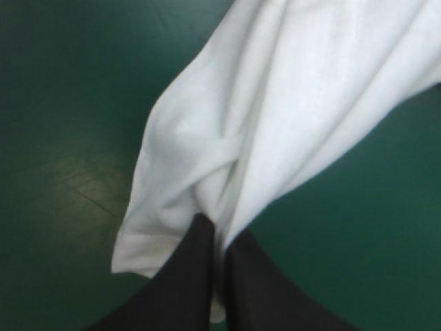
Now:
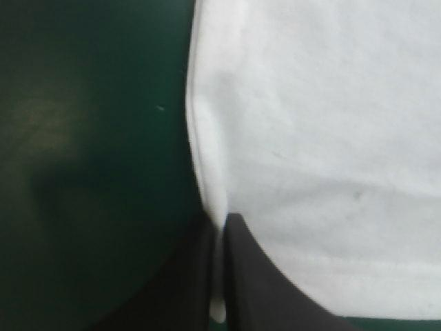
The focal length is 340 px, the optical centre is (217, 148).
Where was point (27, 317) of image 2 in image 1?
out of view
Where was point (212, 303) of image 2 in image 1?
on the gripper
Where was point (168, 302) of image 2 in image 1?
on the gripper
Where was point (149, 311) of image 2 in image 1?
on the gripper
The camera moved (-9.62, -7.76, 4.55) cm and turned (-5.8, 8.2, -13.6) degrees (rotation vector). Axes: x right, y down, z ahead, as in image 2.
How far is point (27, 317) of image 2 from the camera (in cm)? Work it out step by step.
Match in image 1: out of view, so can't triangulate
Depth by eye: about 12.0 cm
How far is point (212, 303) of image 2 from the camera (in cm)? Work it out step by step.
Match in image 1: it moves with the camera, so can't triangulate
Depth by eye: about 11.5 cm
